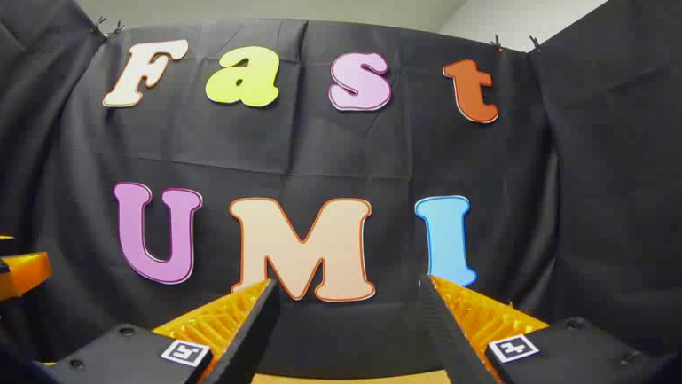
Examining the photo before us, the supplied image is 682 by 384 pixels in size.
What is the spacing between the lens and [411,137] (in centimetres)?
83.4

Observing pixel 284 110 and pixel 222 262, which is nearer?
pixel 222 262

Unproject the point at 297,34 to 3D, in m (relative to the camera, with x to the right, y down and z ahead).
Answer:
(-0.166, -0.638, 0.868)

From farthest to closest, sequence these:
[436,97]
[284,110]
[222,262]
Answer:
[436,97] → [284,110] → [222,262]

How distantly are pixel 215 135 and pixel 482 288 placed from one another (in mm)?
910

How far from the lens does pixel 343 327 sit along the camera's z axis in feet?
2.177

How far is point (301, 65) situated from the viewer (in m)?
0.842

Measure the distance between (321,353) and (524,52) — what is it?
5.359 ft

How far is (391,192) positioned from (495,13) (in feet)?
7.074

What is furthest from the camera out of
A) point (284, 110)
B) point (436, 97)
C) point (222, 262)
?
point (436, 97)

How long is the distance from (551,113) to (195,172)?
1325 mm

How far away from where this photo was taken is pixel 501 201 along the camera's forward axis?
79.7 cm

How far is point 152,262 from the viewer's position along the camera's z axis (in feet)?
1.997

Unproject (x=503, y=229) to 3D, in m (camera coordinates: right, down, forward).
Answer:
(0.493, 0.147, 0.766)

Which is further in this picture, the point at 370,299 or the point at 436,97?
the point at 436,97

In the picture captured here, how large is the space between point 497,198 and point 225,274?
0.828 meters

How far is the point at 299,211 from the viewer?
28.65 inches

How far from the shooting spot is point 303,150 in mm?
782

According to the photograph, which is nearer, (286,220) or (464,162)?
(286,220)

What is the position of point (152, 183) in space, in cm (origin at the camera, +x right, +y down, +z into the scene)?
(-50.7, -0.7, 64.2)

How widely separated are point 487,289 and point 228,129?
916 mm

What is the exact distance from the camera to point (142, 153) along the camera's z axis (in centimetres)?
64.7

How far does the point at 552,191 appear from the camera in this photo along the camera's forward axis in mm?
814
